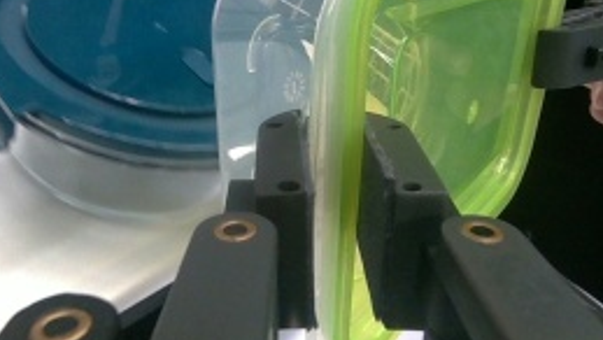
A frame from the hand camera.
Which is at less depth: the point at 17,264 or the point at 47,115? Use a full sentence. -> Weighing the point at 17,264 against the point at 47,115 for camera distance, the nearer is the point at 47,115.
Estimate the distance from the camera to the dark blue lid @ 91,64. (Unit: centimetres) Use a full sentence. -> The camera's distance to the dark blue lid @ 91,64 comes out to 19.0 centimeters.
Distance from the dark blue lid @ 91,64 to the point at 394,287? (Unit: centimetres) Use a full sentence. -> The dark blue lid @ 91,64 lies at a distance from the point at 394,287 of about 15.3 centimeters.
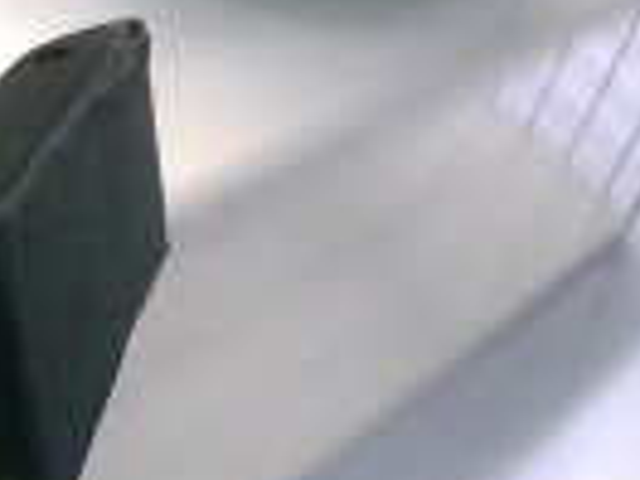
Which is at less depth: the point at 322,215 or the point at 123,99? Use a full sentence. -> Weighing the point at 322,215 against the point at 123,99 for camera distance, the nearer is the point at 123,99.
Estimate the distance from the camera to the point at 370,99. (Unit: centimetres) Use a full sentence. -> The camera's distance to the point at 370,99 comes out to 23.2 centimeters.
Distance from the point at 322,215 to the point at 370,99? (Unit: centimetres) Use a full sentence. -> The point at 322,215 lies at a distance from the point at 370,99 of about 22.6 centimeters.
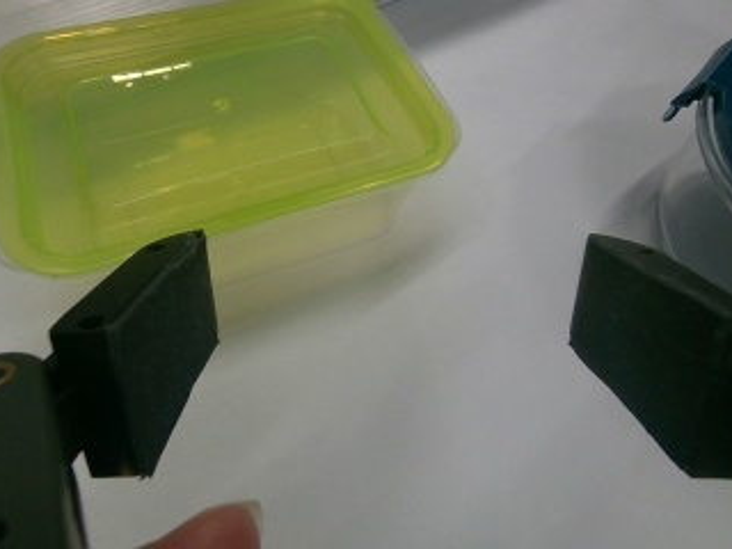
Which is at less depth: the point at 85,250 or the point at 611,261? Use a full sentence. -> Weighing the point at 85,250 against the point at 611,261 for camera distance, the nearer is the point at 611,261.
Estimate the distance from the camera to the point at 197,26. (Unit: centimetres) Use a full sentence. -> The camera's distance to the point at 197,26 comes out to 19.3 centimeters.
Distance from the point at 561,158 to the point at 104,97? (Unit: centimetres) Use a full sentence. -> The point at 561,158 lies at a distance from the point at 104,97 of about 20.7 centimeters.
